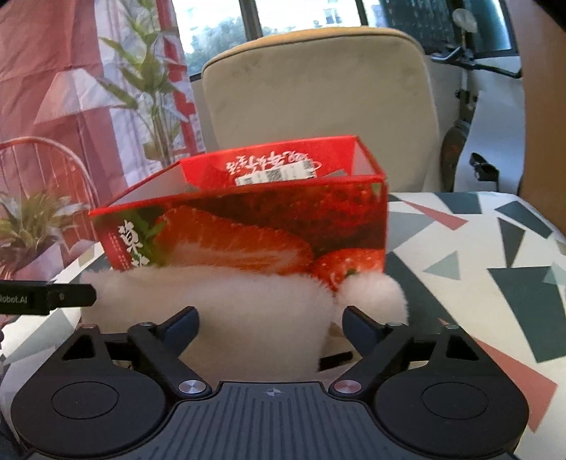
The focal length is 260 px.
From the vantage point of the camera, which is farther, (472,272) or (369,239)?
(472,272)

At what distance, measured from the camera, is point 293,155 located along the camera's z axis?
1.263 ft

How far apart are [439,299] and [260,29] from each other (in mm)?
1870

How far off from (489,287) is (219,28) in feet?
6.640

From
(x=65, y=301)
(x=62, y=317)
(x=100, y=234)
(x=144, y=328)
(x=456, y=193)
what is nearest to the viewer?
(x=144, y=328)

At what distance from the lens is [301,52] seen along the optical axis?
0.324 metres

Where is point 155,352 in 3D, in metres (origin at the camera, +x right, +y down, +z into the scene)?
(-0.035, 0.032, 0.071)

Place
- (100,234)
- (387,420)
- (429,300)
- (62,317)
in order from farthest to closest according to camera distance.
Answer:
1. (62,317)
2. (100,234)
3. (429,300)
4. (387,420)

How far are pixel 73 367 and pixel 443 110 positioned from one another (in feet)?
6.145

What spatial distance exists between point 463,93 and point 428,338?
147.1 centimetres

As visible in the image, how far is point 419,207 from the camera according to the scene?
400 mm

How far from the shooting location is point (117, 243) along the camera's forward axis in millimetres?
258

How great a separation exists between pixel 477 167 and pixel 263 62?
872mm

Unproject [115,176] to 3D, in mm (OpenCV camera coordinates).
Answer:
(-400, -185, 582)

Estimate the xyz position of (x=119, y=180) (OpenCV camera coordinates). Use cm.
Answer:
(-39.5, -17.5, 59.4)

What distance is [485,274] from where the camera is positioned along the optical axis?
227mm

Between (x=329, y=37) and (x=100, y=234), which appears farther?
(x=329, y=37)

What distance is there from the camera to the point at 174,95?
2.417 feet

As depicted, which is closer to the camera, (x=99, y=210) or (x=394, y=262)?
(x=99, y=210)

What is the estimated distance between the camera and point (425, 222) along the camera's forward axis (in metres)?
0.353

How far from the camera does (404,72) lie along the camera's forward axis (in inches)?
12.51

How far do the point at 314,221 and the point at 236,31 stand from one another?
6.167ft

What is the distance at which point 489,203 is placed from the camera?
1.201 ft
